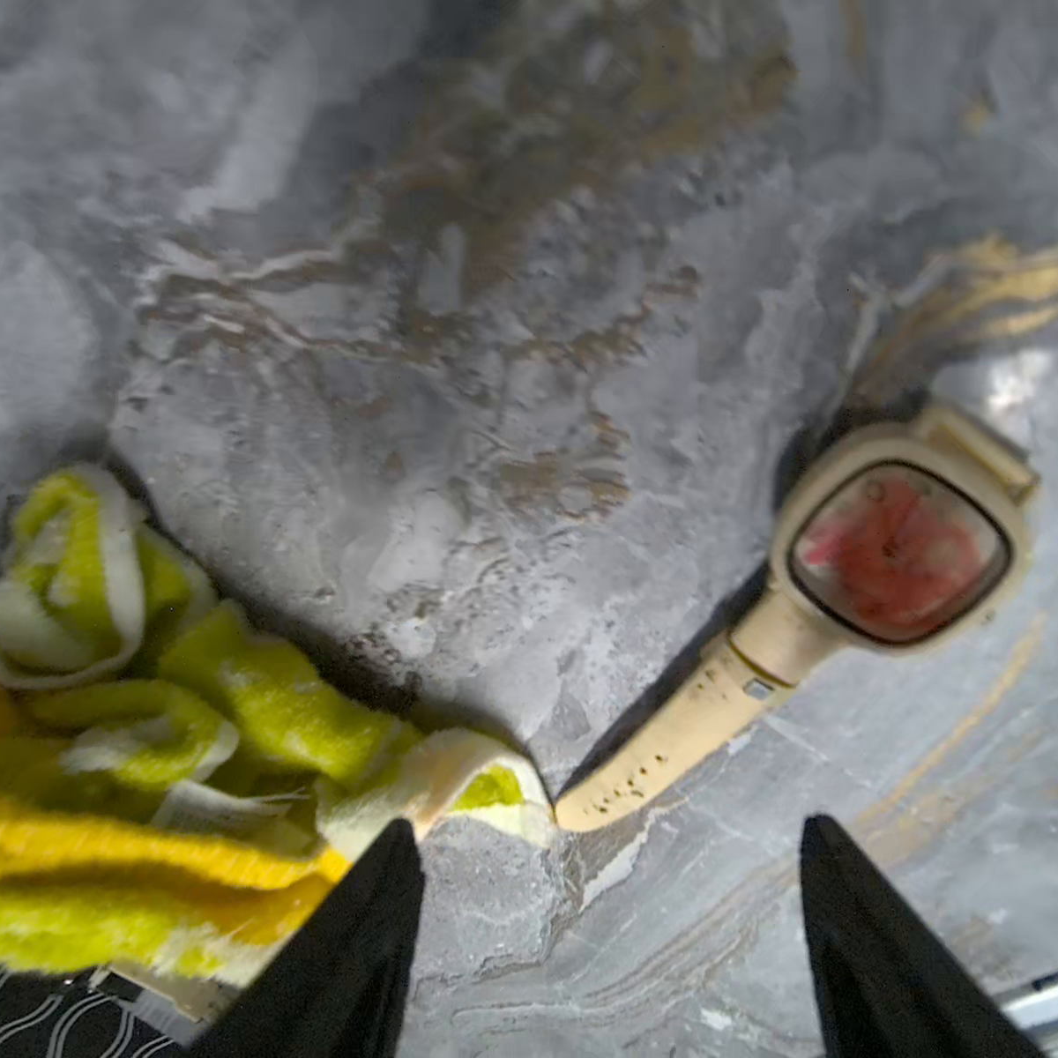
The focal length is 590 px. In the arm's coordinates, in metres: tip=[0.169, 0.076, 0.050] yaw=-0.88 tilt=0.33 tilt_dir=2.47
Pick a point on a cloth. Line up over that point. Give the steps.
Cloth: at (126, 791)
Going straight down, the gripper lands at: (686, 649)
Error right in the image ≈ -0.119 m
Error up in the image ≈ -0.030 m
Image right, in the arm's axes = (cos(yaw), sin(yaw)) = (cos(-0.88), sin(-0.88)) = (0.637, -0.771)
Image up, in the arm's axes = (-sin(yaw), cos(yaw)) = (0.771, 0.637)
Move = error right × image right + error up × image up = -0.119 × (0.637, -0.771) + (-0.030) × (0.771, 0.637) = (-0.099, 0.073) m
Target = tip + move = (0.169, 0.076) + (-0.099, 0.073) = (0.070, 0.149) m
Distance to move = √((-0.099)² + 0.073²) = 0.123 m
Already lined up (within 0.02 m)? 0.123 ≥ 0.02, so no
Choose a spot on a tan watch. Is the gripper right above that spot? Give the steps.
Tan watch: at (902, 531)
Going straight down, the gripper lands at: (686, 649)
Error right in the image ≈ 0.034 m
Error up in the image ≈ 0.043 m
Image right, in the arm's axes = (cos(yaw), sin(yaw)) = (cos(-0.88), sin(-0.88)) = (0.637, -0.771)
Image up, in the arm's axes = (-sin(yaw), cos(yaw)) = (0.771, 0.637)
Move = error right × image right + error up × image up = 0.034 × (0.637, -0.771) + 0.043 × (0.771, 0.637) = (0.055, 0.001) m
Target = tip + move = (0.169, 0.076) + (0.055, 0.001) = (0.224, 0.077) m
Distance to move = √(0.055² + 0.001²) = 0.055 m
Lined up (within 0.02 m)? 0.055 ≥ 0.02, so no
